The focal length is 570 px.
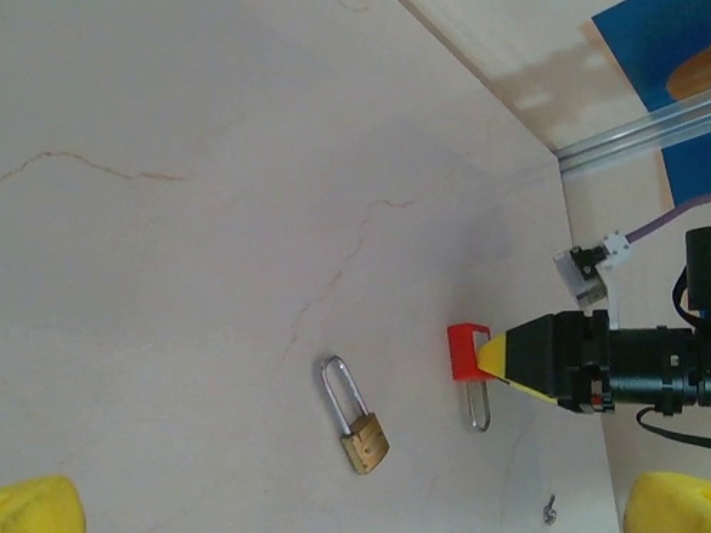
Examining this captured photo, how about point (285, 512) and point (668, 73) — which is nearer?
point (285, 512)

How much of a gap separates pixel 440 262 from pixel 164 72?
27.4 centimetres

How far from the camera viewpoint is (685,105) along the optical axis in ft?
2.56

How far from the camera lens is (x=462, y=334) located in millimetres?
464

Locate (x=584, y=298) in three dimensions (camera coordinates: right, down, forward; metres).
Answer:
(0.180, 0.026, 0.446)

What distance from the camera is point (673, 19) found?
63.4 cm

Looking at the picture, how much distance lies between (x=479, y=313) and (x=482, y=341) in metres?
0.06

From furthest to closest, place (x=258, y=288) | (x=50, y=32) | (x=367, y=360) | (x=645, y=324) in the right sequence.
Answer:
1. (x=645, y=324)
2. (x=367, y=360)
3. (x=258, y=288)
4. (x=50, y=32)

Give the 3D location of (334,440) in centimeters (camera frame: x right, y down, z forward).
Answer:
(-1.2, 10.3, 32.9)

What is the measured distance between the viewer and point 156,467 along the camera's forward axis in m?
0.24

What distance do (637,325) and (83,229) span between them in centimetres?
75.3

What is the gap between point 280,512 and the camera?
28.5 centimetres

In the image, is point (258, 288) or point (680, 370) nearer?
point (258, 288)

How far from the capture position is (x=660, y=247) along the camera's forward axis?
2.599ft

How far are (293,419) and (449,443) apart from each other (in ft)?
0.55

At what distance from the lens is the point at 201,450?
25.9 cm

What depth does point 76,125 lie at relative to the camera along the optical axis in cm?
25.2

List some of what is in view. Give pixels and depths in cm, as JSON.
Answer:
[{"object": "brass padlock", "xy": [361, 424], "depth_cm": 34.0}, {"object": "red plastic padlock", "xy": [465, 350], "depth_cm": 45.8}]
